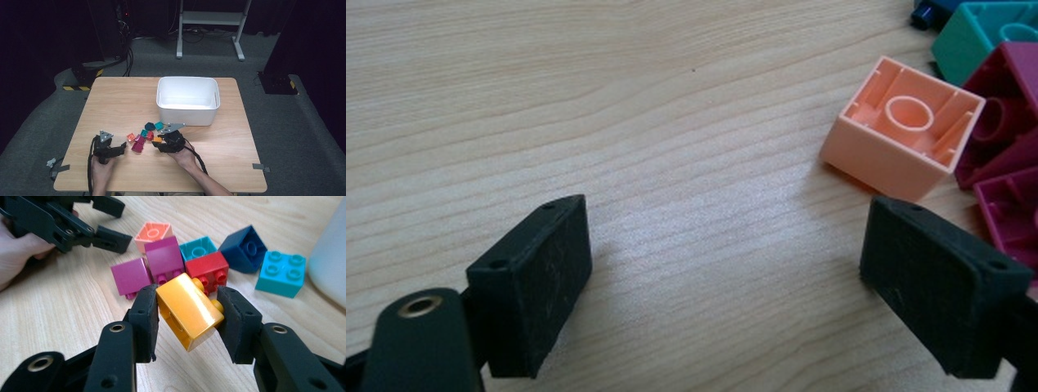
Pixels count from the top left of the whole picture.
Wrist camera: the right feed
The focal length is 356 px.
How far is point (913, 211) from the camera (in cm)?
7.7
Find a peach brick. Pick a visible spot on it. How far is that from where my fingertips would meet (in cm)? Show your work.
Where the fingertips would meet: pixel (722, 219), depth ≈ 11.4 cm
Peach brick: pixel (901, 129), depth ≈ 9.8 cm
Forward = object depth − fingertip depth = 9.8 − 11.4 = -1.6 cm
Right of the fingertips ≈ 4.9 cm
Down from the fingertips ≈ -2.6 cm
Straight-line distance = √(forward² + right² + down²) = √((-1.6)² + 4.9² + (-2.6)²) = 5.8 cm
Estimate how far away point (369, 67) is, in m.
0.14
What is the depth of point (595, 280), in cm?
10.1
